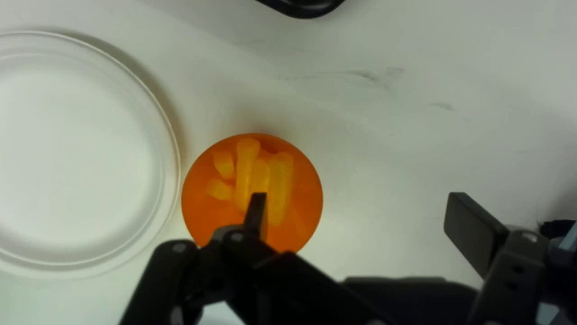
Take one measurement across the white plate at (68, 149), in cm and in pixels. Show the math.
True span ≈ 17.1 cm
Opposite edges: (90, 44), (90, 276)
Apparent span = 276 − 44 = 232 px
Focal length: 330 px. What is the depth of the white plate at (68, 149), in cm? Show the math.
Depth = focal length × true span / apparent span = 330 × 17.1 / 232 = 24.3 cm
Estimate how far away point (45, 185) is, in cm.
24.8
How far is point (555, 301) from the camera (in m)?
0.115
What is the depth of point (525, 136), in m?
0.276
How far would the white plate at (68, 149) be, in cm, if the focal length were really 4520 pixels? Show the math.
Depth = focal length × true span / apparent span = 4520 × 17.1 / 232 = 333.2 cm
